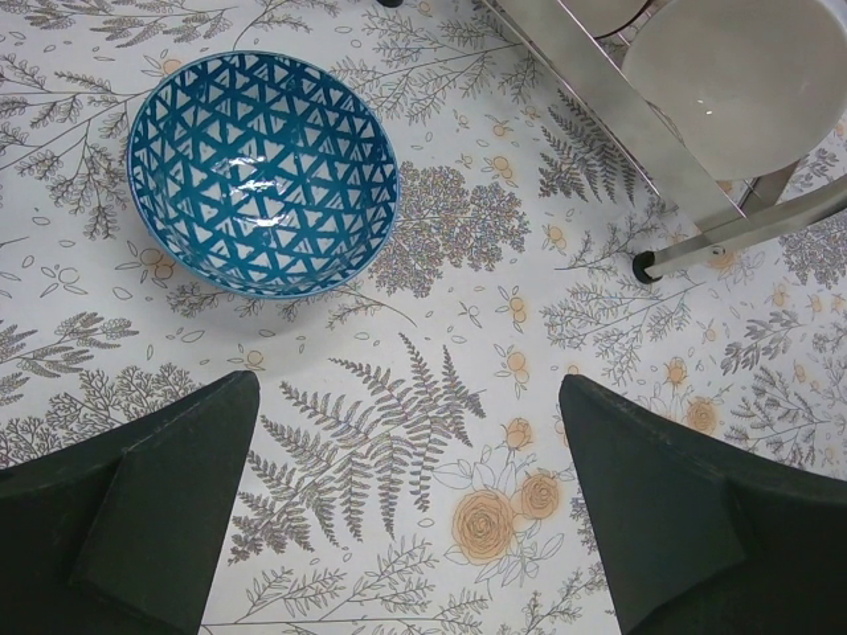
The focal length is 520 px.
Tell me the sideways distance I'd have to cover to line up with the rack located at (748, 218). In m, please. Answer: Looks like 0.198m right.
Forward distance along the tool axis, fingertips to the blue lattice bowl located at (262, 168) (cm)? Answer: 15.6cm ahead.
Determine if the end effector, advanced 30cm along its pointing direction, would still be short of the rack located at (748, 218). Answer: No.
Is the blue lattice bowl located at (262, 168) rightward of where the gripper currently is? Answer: No.
